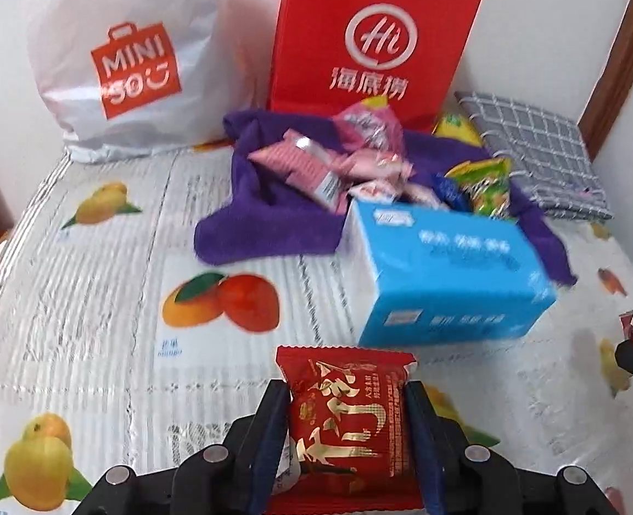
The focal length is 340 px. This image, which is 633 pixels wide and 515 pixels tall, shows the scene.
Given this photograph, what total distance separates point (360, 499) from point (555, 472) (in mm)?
188

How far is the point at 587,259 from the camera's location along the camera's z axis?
36.4cm

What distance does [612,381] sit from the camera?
0.721 ft

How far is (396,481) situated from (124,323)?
0.197 metres

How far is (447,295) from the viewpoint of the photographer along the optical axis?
19.2 cm

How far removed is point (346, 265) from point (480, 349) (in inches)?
4.83

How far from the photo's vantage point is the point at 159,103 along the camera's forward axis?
0.305 metres

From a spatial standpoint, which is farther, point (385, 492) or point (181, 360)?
point (181, 360)

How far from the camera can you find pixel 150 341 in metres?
0.196

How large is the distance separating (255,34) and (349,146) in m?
0.250

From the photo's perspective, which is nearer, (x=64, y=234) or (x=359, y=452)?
(x=359, y=452)

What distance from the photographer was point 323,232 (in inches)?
10.21

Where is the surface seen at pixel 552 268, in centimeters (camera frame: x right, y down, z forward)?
(25.6, 0.4, 30.4)

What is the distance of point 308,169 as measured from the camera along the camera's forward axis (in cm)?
29.1

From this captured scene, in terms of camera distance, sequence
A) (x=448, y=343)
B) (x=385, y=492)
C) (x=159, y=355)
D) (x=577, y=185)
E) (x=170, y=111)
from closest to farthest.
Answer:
(x=385, y=492)
(x=159, y=355)
(x=448, y=343)
(x=170, y=111)
(x=577, y=185)

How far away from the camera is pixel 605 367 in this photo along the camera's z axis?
0.232m

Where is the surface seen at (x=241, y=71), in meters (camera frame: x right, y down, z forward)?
(-0.090, -0.219, 0.347)

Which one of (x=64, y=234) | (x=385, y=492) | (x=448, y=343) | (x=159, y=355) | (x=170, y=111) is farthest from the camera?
(x=170, y=111)

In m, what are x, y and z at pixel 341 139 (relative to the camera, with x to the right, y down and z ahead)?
(0.025, -0.127, 0.346)

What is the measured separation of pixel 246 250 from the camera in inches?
9.93

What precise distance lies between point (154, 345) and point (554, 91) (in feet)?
2.605

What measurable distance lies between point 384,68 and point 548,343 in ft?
1.154
